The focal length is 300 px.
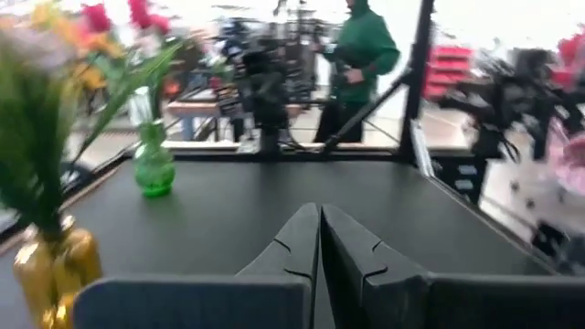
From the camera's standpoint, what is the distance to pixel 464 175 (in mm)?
828

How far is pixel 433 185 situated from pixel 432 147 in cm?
27.3

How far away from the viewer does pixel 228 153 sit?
2.552 ft

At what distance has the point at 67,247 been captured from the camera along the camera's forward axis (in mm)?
272

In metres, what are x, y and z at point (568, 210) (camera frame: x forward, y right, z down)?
(2.405, 2.245, 0.356)

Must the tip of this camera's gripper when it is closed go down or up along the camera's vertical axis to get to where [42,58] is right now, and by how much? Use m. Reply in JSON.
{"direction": "up", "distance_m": 0.085}

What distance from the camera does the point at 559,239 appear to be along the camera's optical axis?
1.209 feet

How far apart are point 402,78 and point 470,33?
325.4 centimetres

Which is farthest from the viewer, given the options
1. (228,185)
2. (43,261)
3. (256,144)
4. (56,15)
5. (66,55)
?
(256,144)

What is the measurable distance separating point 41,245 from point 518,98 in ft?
2.995

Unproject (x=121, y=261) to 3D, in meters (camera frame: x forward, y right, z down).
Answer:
(0.383, -0.225, 0.123)

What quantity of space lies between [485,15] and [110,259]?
403.1 cm

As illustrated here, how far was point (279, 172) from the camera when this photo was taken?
70.3cm

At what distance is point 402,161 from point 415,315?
31.71 inches

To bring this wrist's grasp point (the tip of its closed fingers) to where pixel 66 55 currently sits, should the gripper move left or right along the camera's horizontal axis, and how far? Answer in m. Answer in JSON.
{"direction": "left", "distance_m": 0.153}

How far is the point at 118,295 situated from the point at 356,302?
0.155 ft

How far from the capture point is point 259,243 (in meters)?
0.426

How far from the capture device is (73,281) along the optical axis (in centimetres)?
27.4

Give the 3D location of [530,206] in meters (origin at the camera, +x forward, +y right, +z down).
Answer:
(2.492, 2.008, 0.338)

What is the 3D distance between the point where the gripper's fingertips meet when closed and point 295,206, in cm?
42.7

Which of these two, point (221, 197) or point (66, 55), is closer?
point (66, 55)

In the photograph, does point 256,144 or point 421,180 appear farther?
point 256,144

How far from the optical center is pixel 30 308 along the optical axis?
0.276 m

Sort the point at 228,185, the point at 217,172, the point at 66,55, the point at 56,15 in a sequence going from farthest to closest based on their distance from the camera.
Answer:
the point at 217,172
the point at 228,185
the point at 56,15
the point at 66,55

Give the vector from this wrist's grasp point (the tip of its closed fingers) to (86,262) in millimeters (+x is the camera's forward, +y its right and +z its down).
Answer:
(174, -211, 73)

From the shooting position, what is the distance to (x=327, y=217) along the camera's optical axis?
9.1 centimetres

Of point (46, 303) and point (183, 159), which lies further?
point (183, 159)
